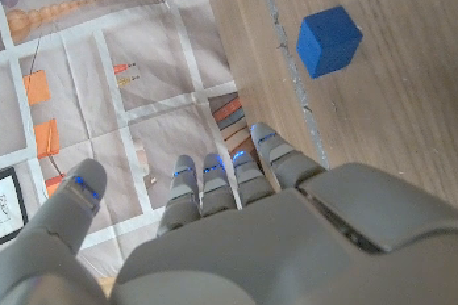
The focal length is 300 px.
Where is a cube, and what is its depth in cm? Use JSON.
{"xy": [329, 38], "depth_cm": 16.6}
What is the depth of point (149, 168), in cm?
48.6
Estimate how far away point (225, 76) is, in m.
0.54
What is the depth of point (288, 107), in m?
0.30
